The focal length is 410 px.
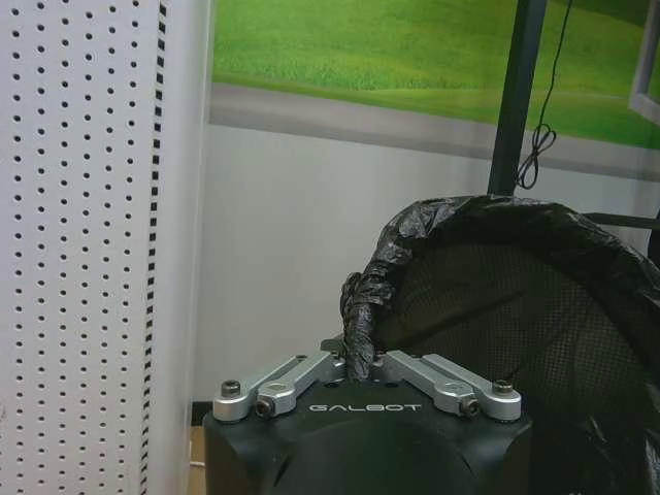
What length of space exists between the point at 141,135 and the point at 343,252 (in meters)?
0.65

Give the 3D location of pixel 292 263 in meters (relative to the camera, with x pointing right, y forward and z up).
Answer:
(-0.091, 0.943, -0.023)

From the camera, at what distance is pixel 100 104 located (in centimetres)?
33.9

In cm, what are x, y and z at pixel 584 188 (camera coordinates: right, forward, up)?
(67.8, 107.9, 17.6)

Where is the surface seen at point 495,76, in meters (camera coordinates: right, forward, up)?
(0.396, 0.971, 0.427)

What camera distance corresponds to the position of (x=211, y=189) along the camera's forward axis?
858 mm

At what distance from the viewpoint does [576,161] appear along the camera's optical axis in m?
1.06

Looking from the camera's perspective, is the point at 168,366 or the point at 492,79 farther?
the point at 492,79

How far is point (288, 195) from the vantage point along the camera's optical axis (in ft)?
3.00

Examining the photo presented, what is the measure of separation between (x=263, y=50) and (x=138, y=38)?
0.57 metres

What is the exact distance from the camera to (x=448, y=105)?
3.142 ft

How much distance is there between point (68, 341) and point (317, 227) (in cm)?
62.8

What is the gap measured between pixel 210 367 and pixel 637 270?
876 mm

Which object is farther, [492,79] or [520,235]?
[492,79]

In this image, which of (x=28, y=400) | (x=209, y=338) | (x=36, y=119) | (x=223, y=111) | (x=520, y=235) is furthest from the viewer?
(x=209, y=338)

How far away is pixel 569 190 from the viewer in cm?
107.1

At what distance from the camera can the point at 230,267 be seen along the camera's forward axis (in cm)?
91.3

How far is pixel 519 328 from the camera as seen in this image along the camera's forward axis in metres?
0.28

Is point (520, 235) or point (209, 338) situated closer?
point (520, 235)

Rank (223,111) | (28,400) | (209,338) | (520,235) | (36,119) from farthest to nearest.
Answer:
(209,338) → (223,111) → (28,400) → (36,119) → (520,235)

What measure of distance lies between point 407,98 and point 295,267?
1.541ft

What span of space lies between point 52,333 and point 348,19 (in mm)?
828

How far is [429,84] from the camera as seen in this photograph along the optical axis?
0.94 m
